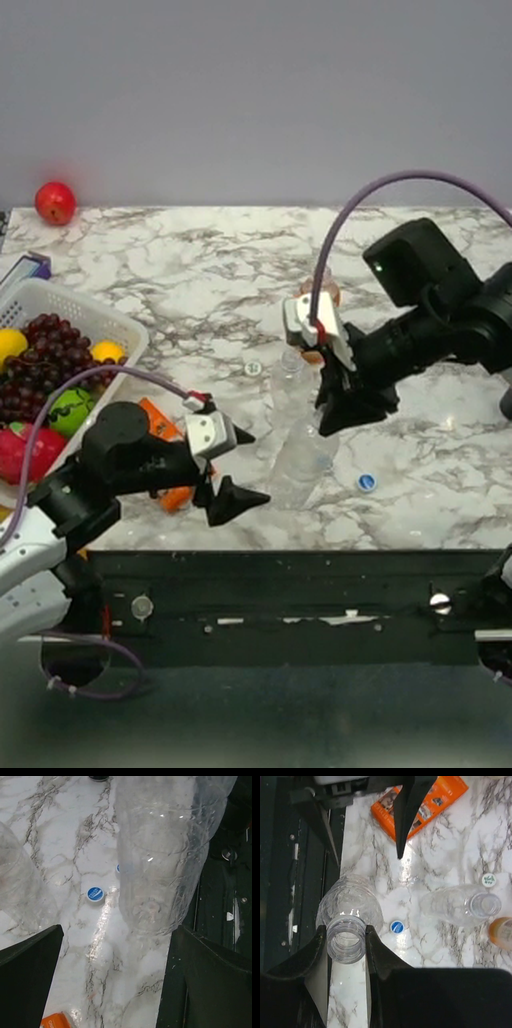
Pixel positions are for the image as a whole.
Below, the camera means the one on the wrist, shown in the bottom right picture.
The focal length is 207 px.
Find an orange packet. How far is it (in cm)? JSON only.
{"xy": [429, 806], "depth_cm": 41.5}
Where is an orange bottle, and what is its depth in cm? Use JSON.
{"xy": [508, 933], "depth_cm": 36.2}
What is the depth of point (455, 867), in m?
0.436
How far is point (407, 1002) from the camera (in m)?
0.036
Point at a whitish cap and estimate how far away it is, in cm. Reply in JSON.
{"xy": [488, 880], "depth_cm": 42.0}
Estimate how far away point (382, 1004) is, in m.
0.056
